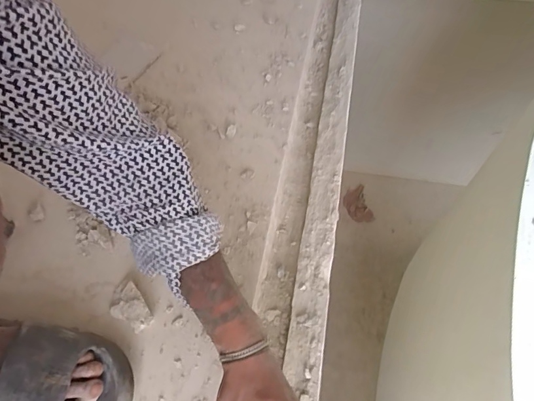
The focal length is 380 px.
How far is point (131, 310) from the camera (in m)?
0.479
